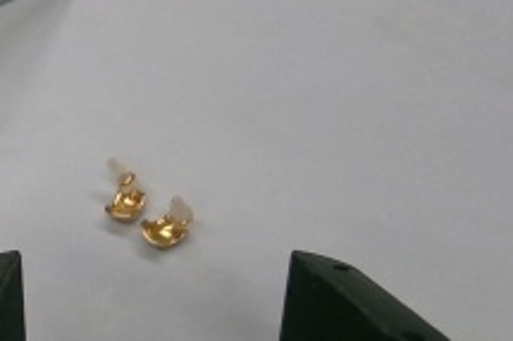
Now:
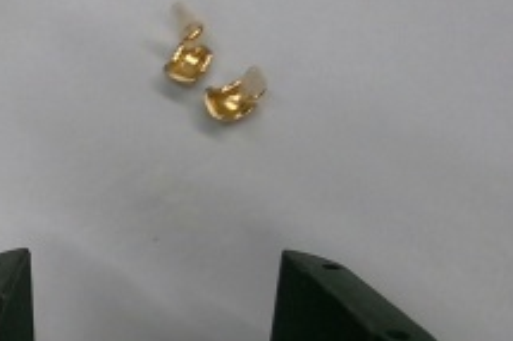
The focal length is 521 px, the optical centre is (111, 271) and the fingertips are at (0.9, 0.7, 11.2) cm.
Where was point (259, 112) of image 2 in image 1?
[190, 237]
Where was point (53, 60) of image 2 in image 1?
[12, 213]
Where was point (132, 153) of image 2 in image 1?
[81, 280]
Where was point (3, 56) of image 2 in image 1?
out of view
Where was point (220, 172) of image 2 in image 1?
[162, 290]
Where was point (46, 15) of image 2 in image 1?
[7, 180]
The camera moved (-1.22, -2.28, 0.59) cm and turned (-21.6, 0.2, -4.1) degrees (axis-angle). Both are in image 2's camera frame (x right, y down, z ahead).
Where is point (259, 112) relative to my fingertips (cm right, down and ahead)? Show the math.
Match in image 1: (190, 237)
Lens distortion: small
Corrected for the turn = (190, 237) rotated by (21.6, -0.2, 4.1) degrees = (206, 31)
Shift in y = 31 − 112 = -81 px
Pixels from centre = 31 − 271 = -240 px
Depth = (focal length × move down − pixels from centre × move ahead) ÷ shift = (521 × (-2.28) − (-240) × 0.59) ÷ (-81) = (-1187.88 − (-141.6)) ÷ (-81) = -1046.28 ÷ (-81) = 12.9 cm
Right of the camera = (x − centre x) × depth ÷ focal length = (259 − 111) × 12.9 ÷ 521 = 3.7 cm
Down from the camera = (y − centre y) × depth ÷ focal length = (112 − 271) × 12.9 ÷ 521 = -3.9 cm
From the fingertips = (right, down, depth) − fingertips = (3.7, -3.9, 12.9) − (0.9, 0.7, 11.2) = (2.8, -4.6, 1.7) cm
If I closed now, would that point be between the fingertips? no
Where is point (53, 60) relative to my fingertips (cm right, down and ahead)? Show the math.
Match in image 1: (12, 213)
Lens distortion: small
Corrected for the turn = (12, 213) rotated by (21.6, -0.2, 4.1) degrees = (10, -14)
Shift in y = -14 − 60 = -74 px
Pixels from centre = -14 − 271 = -285 px
Depth = (focal length × move down − pixels from centre × move ahead) ÷ shift = (521 × (-2.28) − (-285) × 0.59) ÷ (-74) = (-1187.88 − (-168.15)) ÷ (-74) = -1019.73 ÷ (-74) = 13.8 cm
Right of the camera = (x − centre x) × depth ÷ focal length = (53 − 111) × 13.8 ÷ 521 = -1.5 cm
Down from the camera = (y − centre y) × depth ÷ focal length = (60 − 271) × 13.8 ÷ 521 = -5.6 cm
From the fingertips = (right, down, depth) − fingertips = (-1.5, -5.6, 13.8) − (0.9, 0.7, 11.2) = (-2.4, -6.3, 2.6) cm
If I closed now, would that point be between the fingertips? no
